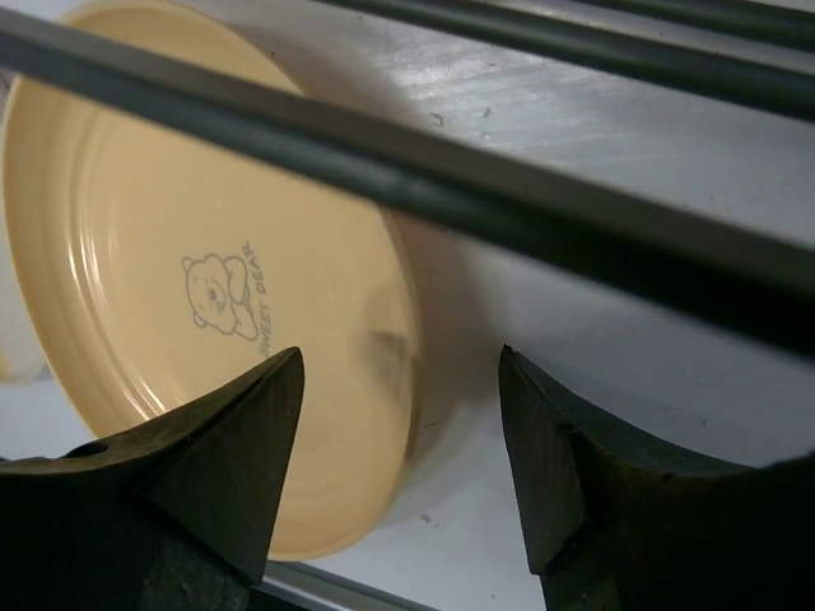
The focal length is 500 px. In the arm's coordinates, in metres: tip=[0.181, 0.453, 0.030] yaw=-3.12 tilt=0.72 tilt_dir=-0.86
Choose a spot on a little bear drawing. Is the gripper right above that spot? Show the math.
Little bear drawing: pixel (217, 280)
Going straight down, the gripper lands at: (404, 361)
Gap right in the image ≈ -0.084 m
Gap up in the image ≈ 0.013 m
Image right, in the arm's axes = (cos(yaw), sin(yaw)) = (cos(-3.12), sin(-3.12)) = (-1.000, -0.022)
Image up, in the arm's axes = (-sin(yaw), cos(yaw)) = (0.022, -1.000)
Move = gap right · image right + gap up · image up = -0.084 · (-1.000, -0.022) + 0.013 · (0.022, -1.000) = (0.084, -0.011) m
Goal = tip + move = (0.181, 0.453) + (0.084, -0.011) = (0.265, 0.442) m
Distance to move = √(0.084² + (-0.011)²) = 0.085 m
Lined up (within 0.02 m)? 0.085 ≥ 0.02, so no
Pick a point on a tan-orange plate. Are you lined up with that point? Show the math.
Tan-orange plate: pixel (176, 260)
Going straight down, the gripper lands at: (404, 361)
Gap right in the image ≈ -0.105 m
Gap up in the image ≈ 0.018 m
Image right, in the arm's axes = (cos(yaw), sin(yaw)) = (cos(-3.12), sin(-3.12)) = (-1.000, -0.022)
Image up, in the arm's axes = (-sin(yaw), cos(yaw)) = (0.022, -1.000)
Move = gap right · image right + gap up · image up = -0.105 · (-1.000, -0.022) + 0.018 · (0.022, -1.000) = (0.105, -0.016) m
Goal = tip + move = (0.181, 0.453) + (0.105, -0.016) = (0.286, 0.437) m
Distance to move = √(0.105² + (-0.016)²) = 0.106 m
Lined up (within 0.02 m)? 0.106 ≥ 0.02, so no
